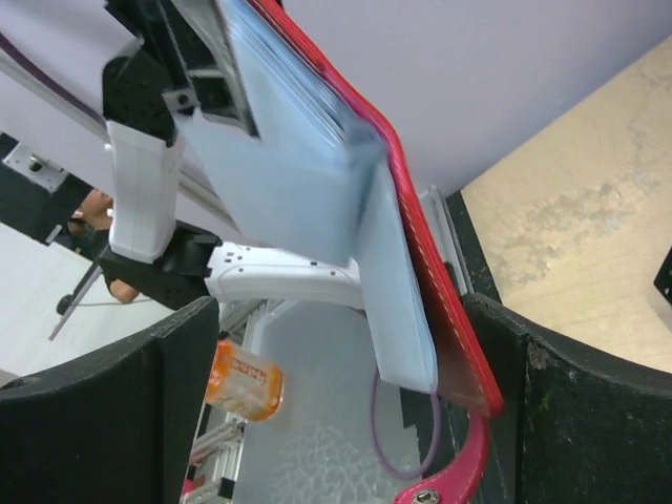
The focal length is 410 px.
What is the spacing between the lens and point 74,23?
22.71 inches

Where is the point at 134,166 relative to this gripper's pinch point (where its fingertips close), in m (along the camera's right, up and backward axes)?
(-0.188, 0.099, -0.223)

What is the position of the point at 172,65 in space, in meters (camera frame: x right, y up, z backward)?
(-0.095, 0.107, -0.228)

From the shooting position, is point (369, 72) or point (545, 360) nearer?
point (545, 360)

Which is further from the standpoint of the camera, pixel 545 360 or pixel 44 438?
pixel 545 360

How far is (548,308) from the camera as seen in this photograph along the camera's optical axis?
1.502 ft

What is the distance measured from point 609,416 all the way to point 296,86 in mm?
110

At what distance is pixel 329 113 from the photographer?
0.386 feet

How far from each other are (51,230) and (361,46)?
0.92m

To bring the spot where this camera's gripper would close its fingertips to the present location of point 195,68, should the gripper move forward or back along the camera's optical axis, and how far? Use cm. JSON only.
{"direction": "forward", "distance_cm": 6.3}

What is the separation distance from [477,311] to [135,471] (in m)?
0.10

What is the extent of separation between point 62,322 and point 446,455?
3.531ft

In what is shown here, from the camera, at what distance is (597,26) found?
56.8cm

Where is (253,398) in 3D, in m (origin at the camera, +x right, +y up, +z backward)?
(-0.153, -0.241, -0.702)

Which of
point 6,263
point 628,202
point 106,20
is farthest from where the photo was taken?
point 6,263

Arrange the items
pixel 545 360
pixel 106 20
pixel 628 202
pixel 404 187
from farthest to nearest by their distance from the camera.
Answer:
1. pixel 106 20
2. pixel 628 202
3. pixel 404 187
4. pixel 545 360

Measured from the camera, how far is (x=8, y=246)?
2.44m

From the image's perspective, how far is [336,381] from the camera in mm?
657

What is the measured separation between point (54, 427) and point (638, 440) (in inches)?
3.55

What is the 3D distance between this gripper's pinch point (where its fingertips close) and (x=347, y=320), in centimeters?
58.8

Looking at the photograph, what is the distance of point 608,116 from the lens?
0.55 m

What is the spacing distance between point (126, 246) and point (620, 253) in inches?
20.78

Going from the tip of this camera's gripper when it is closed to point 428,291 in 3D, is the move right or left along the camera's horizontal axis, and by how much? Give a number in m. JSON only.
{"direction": "right", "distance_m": 0.025}

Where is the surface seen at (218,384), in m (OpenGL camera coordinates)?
(-0.201, -0.206, -0.665)

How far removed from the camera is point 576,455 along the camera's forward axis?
0.251 feet

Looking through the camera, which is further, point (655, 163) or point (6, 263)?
point (6, 263)

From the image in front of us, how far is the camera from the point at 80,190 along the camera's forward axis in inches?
41.99
